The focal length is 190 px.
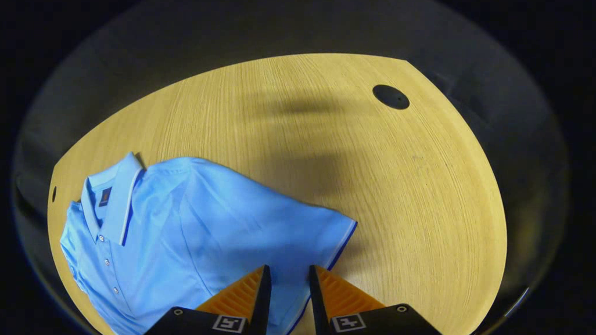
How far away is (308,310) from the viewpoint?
0.102m

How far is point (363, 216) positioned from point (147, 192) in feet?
0.652

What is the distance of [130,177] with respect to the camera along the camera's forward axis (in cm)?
14.4

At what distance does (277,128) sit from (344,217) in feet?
0.354

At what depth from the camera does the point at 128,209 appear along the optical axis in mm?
131

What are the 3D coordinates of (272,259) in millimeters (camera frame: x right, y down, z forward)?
(-18, 77, 121)

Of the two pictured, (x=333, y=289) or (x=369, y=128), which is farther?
(x=369, y=128)

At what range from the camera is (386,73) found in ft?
0.735

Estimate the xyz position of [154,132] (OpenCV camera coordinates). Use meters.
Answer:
(-0.176, -0.056, 0.180)

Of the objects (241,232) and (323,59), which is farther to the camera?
(323,59)

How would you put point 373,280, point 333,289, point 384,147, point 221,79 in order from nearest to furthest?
point 333,289 < point 373,280 < point 384,147 < point 221,79

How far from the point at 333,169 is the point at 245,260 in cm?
10.8

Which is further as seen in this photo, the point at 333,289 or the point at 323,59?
the point at 323,59

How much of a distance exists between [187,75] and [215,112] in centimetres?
13.7

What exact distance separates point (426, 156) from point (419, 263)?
117 millimetres

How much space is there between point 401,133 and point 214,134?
0.190 metres

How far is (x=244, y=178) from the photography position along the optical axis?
150 mm

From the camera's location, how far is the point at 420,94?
0.676 feet

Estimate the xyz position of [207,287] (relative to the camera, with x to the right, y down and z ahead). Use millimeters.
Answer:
(-70, 104, 104)

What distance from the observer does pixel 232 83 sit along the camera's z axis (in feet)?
0.685

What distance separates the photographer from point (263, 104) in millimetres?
187

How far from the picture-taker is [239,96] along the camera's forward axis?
0.196 metres

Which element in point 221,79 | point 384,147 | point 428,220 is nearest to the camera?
point 428,220
